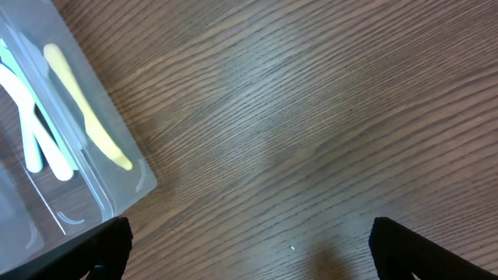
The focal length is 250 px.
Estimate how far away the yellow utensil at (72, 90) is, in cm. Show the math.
Real span ≈ 16.9 cm
Edges: (45, 46), (120, 165)
Span in the image = sqrt((120 - 45)^2 + (165 - 46)^2) = 141 px
Depth = focal length * real span / span in the image = 250 * 16.9 / 141 = 30.0 cm
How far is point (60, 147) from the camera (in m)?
0.308
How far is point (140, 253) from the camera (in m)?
0.315
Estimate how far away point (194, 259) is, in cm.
30.2
